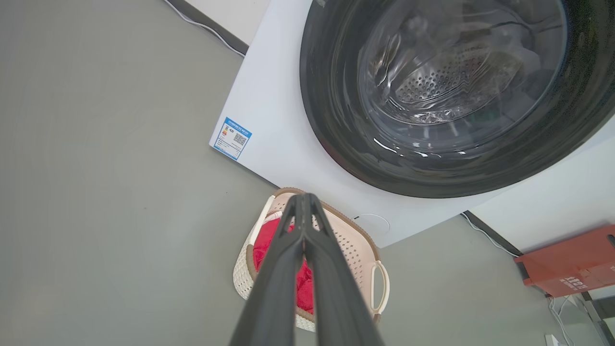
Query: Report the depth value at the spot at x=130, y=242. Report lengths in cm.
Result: 46.0cm
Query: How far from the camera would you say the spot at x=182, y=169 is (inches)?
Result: 24.1in
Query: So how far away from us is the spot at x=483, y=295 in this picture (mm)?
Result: 1077mm
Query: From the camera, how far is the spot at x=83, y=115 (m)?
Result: 0.544m
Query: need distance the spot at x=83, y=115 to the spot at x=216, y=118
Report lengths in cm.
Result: 33.6cm
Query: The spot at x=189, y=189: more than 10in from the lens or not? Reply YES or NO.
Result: YES
